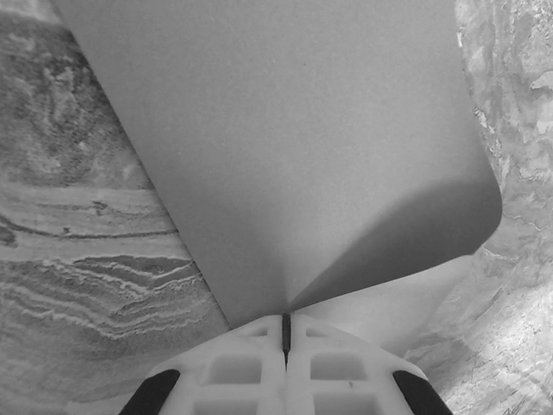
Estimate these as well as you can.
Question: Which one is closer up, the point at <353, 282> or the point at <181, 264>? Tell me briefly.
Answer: The point at <181, 264> is closest.

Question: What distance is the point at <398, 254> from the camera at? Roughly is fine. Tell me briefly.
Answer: Close to 12 centimetres.

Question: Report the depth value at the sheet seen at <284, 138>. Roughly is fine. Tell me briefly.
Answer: It's 8 centimetres away.

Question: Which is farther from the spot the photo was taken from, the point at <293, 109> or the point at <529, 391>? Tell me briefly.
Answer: the point at <529, 391>

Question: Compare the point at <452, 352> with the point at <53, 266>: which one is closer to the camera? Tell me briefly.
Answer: Looks like the point at <53, 266>.

